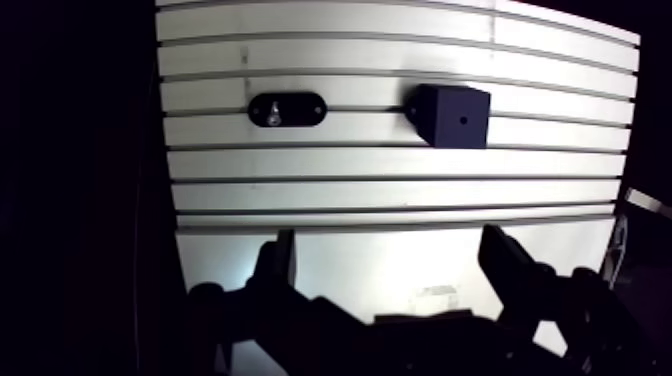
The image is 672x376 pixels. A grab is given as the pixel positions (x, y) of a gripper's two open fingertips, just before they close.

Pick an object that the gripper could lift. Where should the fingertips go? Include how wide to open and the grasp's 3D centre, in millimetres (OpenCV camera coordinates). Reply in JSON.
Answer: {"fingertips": [[274, 136], [287, 93]], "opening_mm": 60, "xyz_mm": [-53, -100, 492]}

